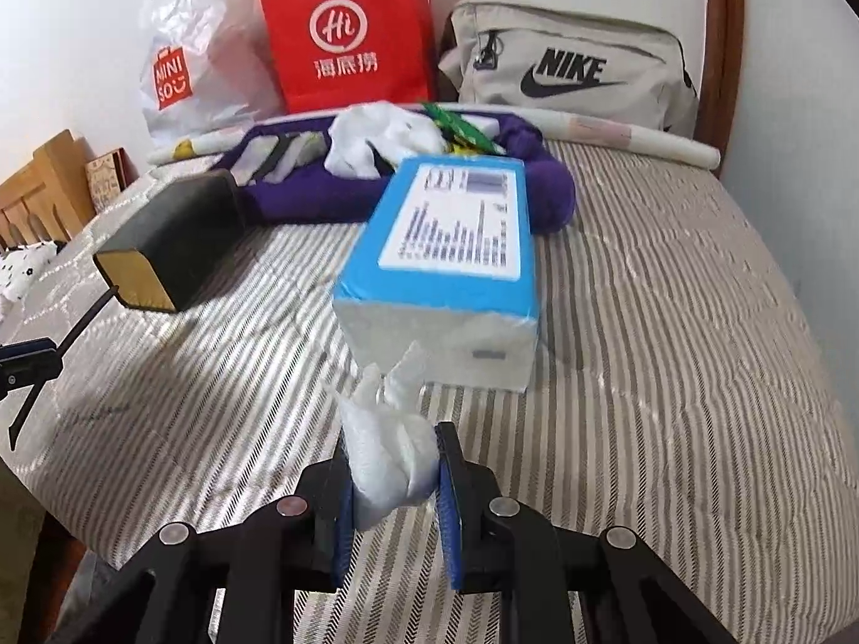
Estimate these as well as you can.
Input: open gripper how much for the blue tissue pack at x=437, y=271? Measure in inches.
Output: About 3.4 in across.
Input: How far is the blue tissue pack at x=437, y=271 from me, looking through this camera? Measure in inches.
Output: Its depth is about 6.5 in.
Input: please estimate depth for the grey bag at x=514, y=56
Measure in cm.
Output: Looks like 38.3 cm.
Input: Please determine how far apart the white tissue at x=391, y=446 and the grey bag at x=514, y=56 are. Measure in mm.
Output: They're about 499 mm apart.
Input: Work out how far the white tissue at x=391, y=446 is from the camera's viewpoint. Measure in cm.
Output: 10.5 cm or so.
